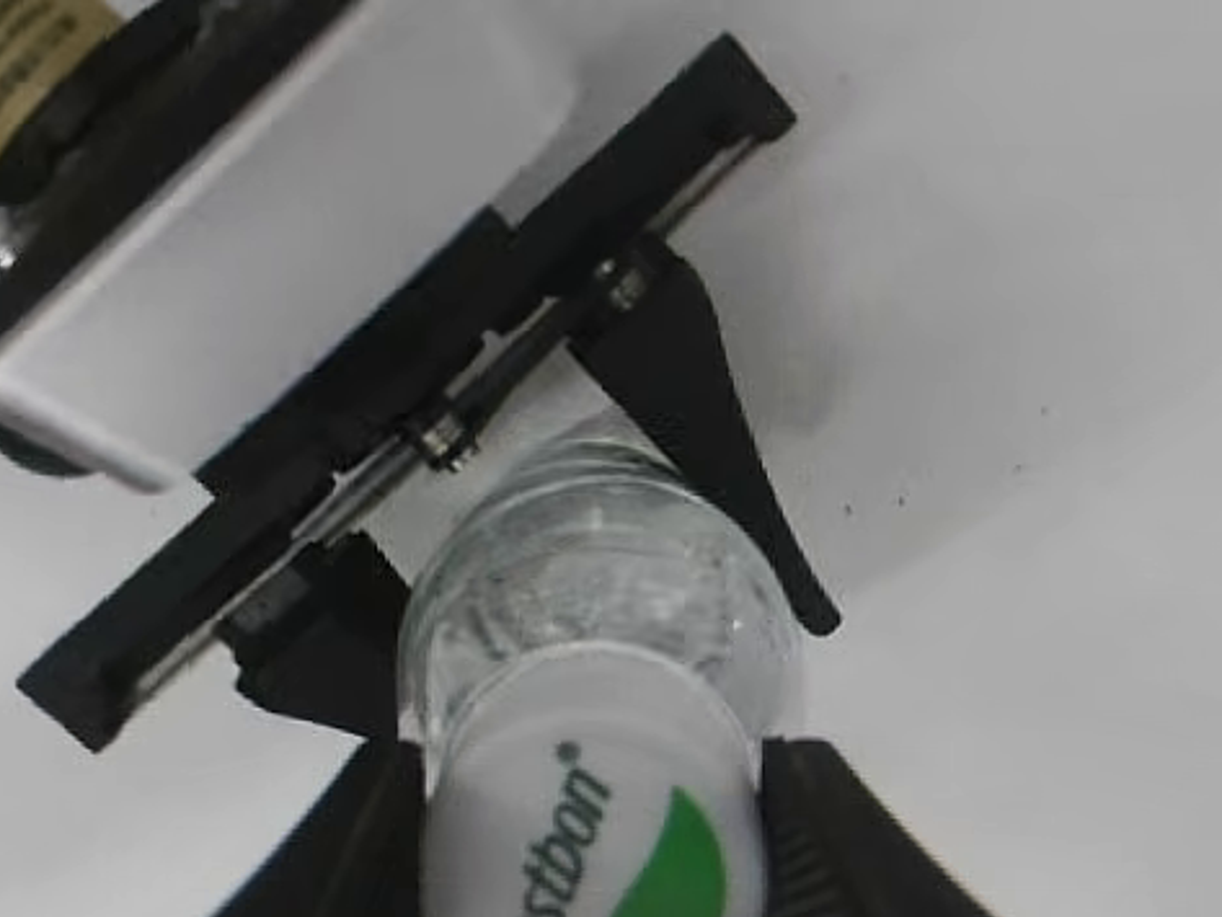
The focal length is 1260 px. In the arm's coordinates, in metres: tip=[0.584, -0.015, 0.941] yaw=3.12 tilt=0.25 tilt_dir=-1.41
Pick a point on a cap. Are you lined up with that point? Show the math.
Cap: at (590, 876)
Where the gripper would land: (596, 838)
Error right in the image ~ 0.000 m
Error up in the image ~ 0.003 m
Image right, in the arm's axes = (cos(yaw), sin(yaw)) = (cos(3.12), sin(3.12)) = (-1.000, 0.022)
Image up, in the arm's axes = (-sin(yaw), cos(yaw)) = (-0.022, -1.000)
Move = error right * image right + error up * image up = 0.000 * (-1.000, 0.022) + 0.003 * (-0.022, -1.000) = (0.000, -0.003) m
New position = tip + move = (0.584, -0.015) + (0.000, -0.003) = (0.584, -0.018) m
Distance to move = sqrt(0.000**2 + (-0.003)**2) = 0.003 m
Lined up (within 0.02 m)? 0.003 < 0.02, so yes
